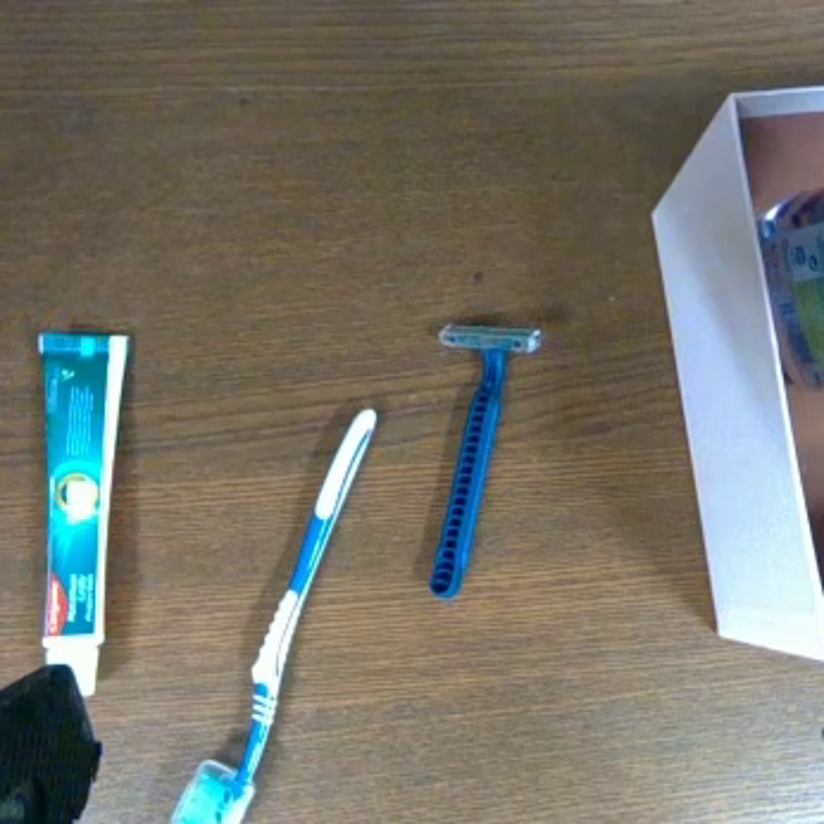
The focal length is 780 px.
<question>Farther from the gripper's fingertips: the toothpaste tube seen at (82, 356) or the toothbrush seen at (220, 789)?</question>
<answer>The toothpaste tube</answer>
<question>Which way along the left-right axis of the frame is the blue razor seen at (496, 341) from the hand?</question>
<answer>Right</answer>
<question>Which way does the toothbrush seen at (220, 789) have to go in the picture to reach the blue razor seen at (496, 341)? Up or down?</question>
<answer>Up</answer>
